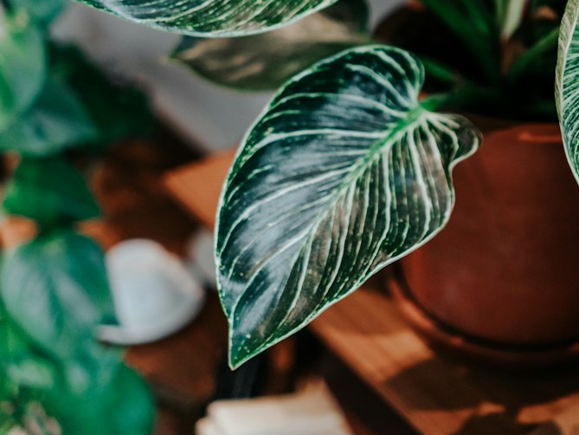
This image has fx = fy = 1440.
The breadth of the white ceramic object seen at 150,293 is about 8.2 cm.
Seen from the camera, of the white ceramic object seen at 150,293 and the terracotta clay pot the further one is the white ceramic object.
